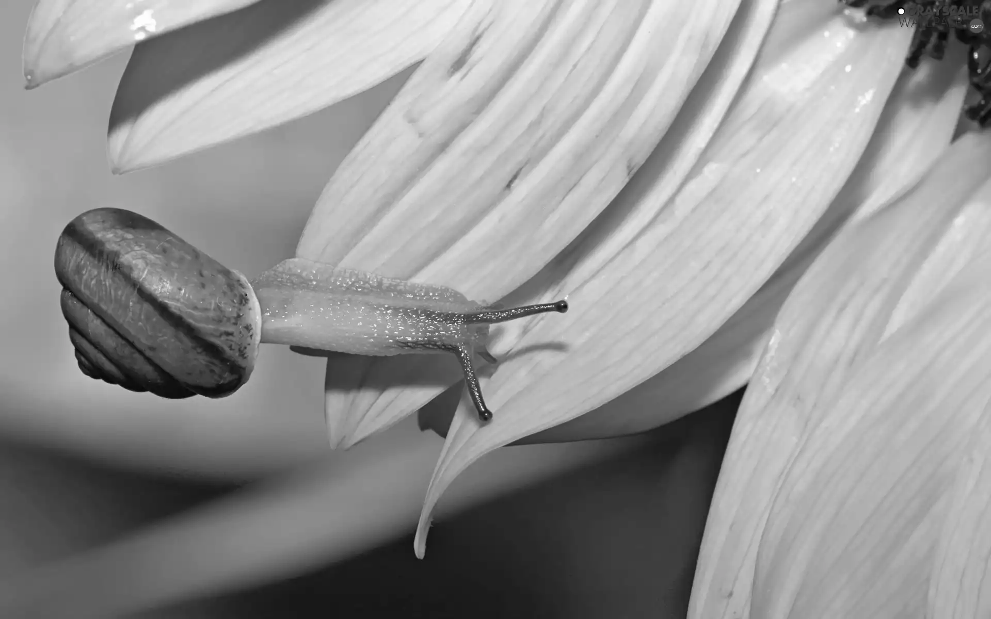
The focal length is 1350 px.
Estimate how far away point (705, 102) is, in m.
0.111
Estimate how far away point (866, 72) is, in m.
0.114
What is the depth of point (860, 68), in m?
0.114
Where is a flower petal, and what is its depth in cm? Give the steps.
Position in the image: (751, 327)
Edges: (537, 442), (965, 74)
Apparent size = √((965 - 537)² + (442 - 74)²) = 564 px
Actual size ≈ 4.9 cm
Depth = focal length × actual size / apparent size = 1350 × 4.9 / 564 = 11.7 cm
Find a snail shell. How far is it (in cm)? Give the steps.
Position in the image: (154, 307)
Edges: (59, 238), (247, 376)
Apparent size = √((247 - 59)² + (376 - 238)²) = 233 px
Actual size ≈ 1.8 cm
Depth = focal length × actual size / apparent size = 1350 × 1.8 / 233 = 10.4 cm
